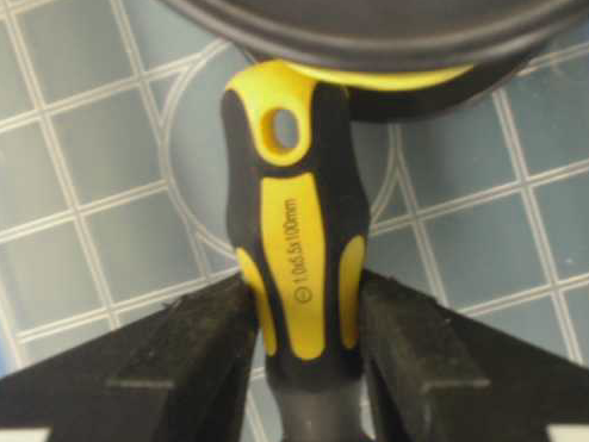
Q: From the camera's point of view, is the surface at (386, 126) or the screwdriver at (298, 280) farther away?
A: The surface at (386, 126)
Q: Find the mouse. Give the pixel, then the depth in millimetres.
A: This image doesn't seem to have a mouse in it.
